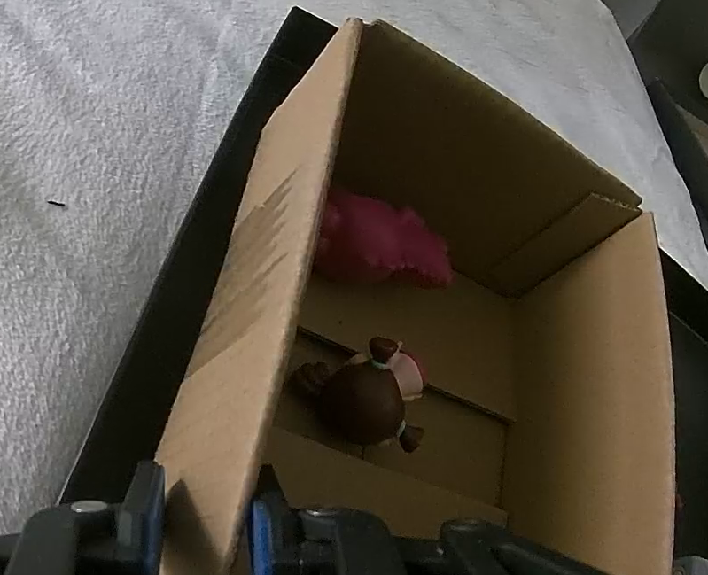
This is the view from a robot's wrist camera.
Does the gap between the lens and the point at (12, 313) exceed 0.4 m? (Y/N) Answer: N
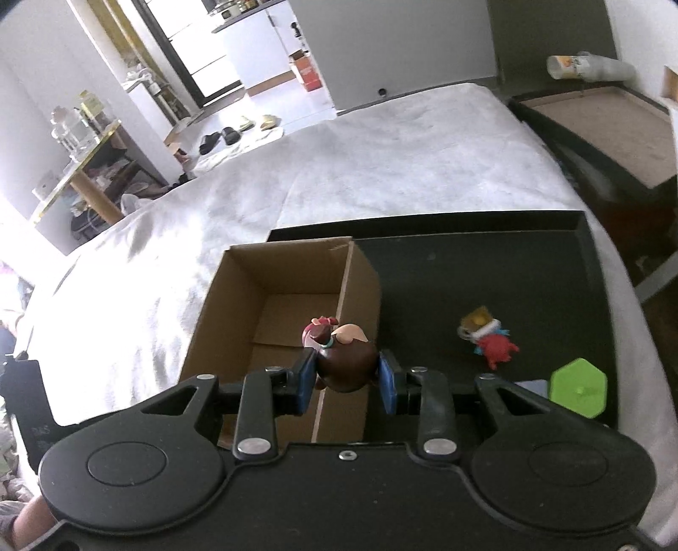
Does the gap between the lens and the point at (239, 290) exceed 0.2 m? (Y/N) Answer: Y
